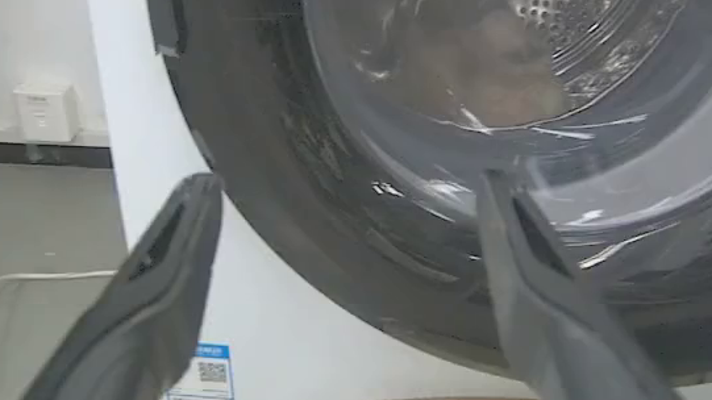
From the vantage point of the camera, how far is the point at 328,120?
47.6 centimetres

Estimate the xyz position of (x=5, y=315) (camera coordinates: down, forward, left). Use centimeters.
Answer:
(15.2, 85.5, 46.2)

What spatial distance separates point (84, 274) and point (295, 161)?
0.579 metres

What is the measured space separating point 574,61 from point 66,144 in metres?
0.969

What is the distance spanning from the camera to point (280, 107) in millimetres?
456

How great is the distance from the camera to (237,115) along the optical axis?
453 millimetres

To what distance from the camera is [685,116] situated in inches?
18.49

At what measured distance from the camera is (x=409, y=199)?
48.9 centimetres

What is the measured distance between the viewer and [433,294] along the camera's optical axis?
50.7 cm

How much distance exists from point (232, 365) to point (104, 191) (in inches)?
23.72

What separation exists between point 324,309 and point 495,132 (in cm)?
21.6

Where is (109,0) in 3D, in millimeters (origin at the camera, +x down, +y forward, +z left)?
(-139, 439, 172)

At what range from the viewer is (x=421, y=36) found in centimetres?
48.3

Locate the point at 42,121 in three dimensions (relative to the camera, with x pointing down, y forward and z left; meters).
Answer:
(-0.137, 1.121, 0.552)

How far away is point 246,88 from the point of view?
17.58 inches

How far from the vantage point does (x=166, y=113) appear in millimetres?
482
